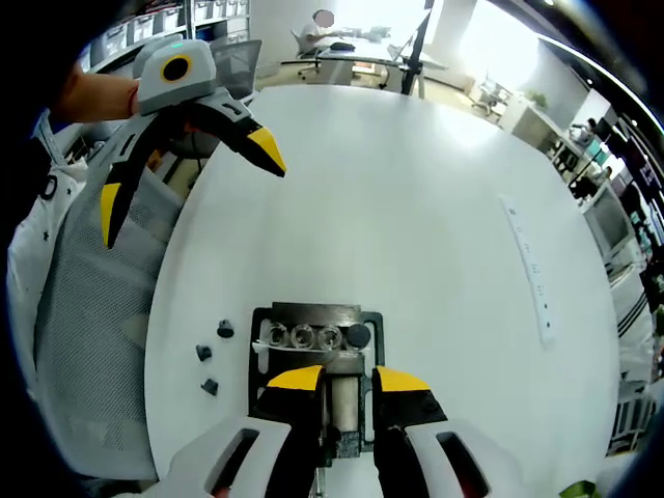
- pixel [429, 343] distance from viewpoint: 223 mm
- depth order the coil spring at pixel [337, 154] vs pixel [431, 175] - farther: can't see any coil spring
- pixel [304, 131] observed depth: 369 mm
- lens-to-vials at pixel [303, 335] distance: 171 mm
